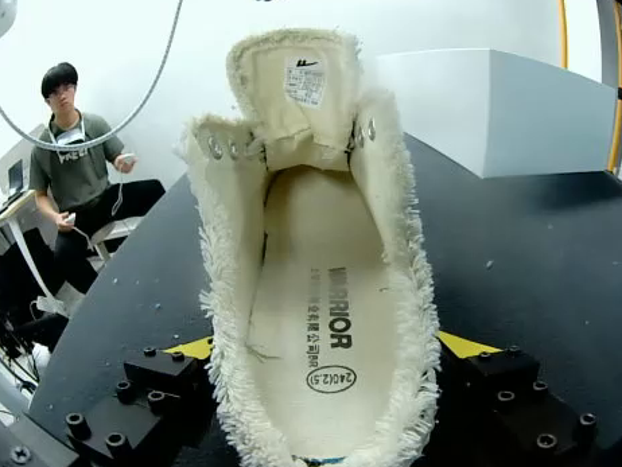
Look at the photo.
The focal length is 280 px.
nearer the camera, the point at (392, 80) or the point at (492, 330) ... The point at (492, 330)
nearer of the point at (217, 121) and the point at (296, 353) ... The point at (296, 353)
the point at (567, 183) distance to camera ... 9.3 inches
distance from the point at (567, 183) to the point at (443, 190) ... 7.3 inches
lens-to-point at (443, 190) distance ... 9.8 inches
